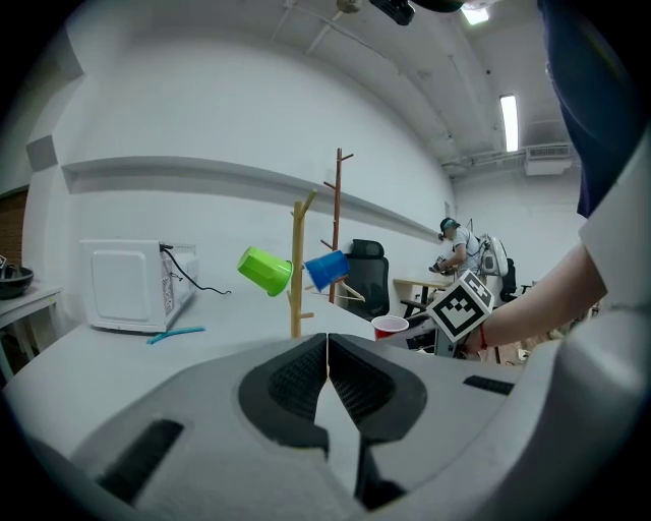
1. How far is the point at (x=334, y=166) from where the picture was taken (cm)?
110.1
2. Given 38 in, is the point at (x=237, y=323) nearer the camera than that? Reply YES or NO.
YES.
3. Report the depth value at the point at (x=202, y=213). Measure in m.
0.779
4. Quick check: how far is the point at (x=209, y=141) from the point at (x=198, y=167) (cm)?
16.7
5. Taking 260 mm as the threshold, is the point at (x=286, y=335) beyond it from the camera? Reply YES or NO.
YES.
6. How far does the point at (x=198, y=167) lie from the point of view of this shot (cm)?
70.0
